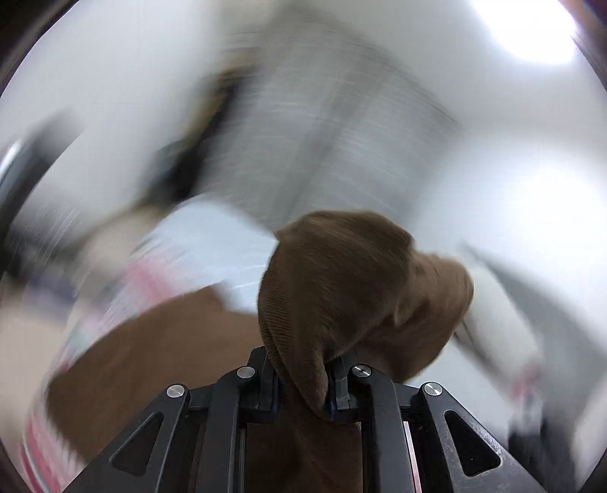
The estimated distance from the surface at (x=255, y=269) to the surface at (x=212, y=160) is 1.57 m.
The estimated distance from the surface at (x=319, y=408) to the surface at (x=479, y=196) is 2.65 m.
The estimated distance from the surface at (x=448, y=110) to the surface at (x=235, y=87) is 2.43 m.
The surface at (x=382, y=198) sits 2.41 m from the camera.
